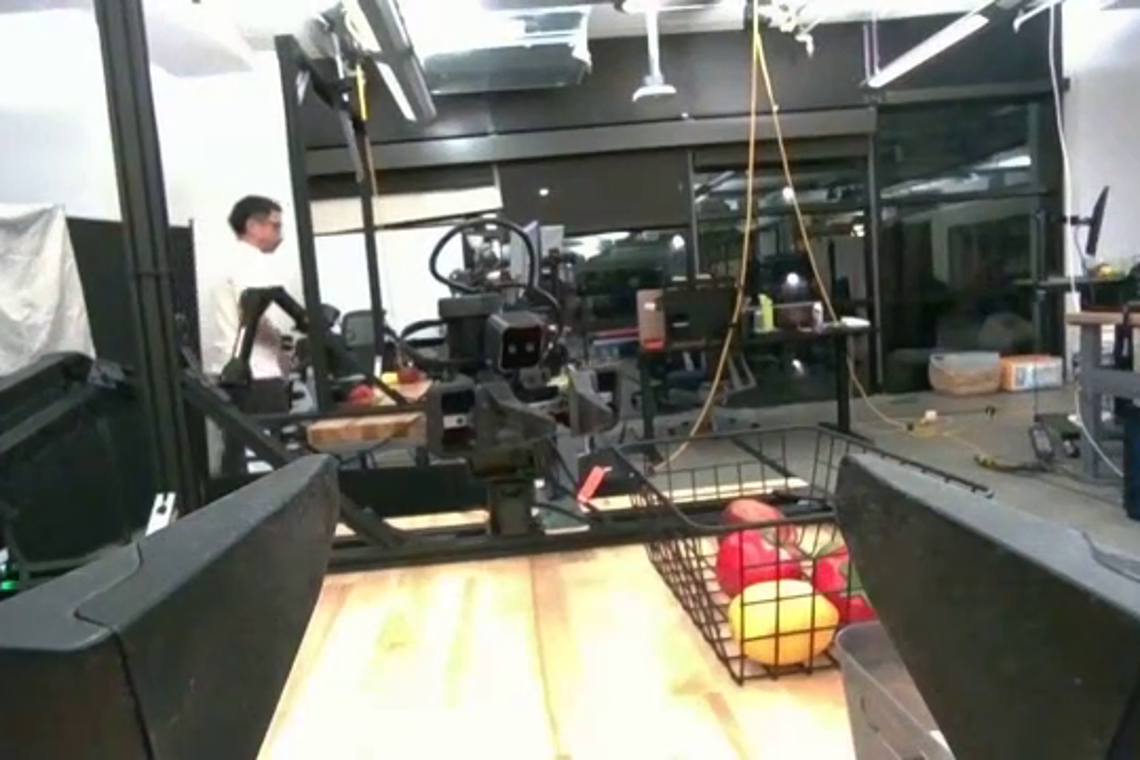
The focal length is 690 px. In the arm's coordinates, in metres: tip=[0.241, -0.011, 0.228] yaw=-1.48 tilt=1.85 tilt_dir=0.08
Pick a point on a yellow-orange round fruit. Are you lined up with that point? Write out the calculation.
Yellow-orange round fruit: pixel (784, 615)
Spot straight below the gripper: below the picture
Offset right in the picture ≈ 0.149 m
Offset up in the picture ≈ 0.365 m
Picture right, in the arm's axes = (cos(yaw), sin(yaw)) = (cos(-1.48), sin(-1.48)) = (0.091, -0.996)
Picture up, in the arm's axes = (-sin(yaw), cos(yaw)) = (0.996, 0.091)
Move = offset right * picture right + offset up * picture up = 0.149 * (0.091, -0.996) + 0.365 * (0.996, 0.091) = (0.377, -0.115) m
New position = tip + move = (0.241, -0.011) + (0.377, -0.115) = (0.618, -0.126) m
Distance to move = sqrt(0.377^2 + (-0.115)^2) = 0.394 m
Lined up (within 0.02 m)? 0.394 >= 0.02, so no
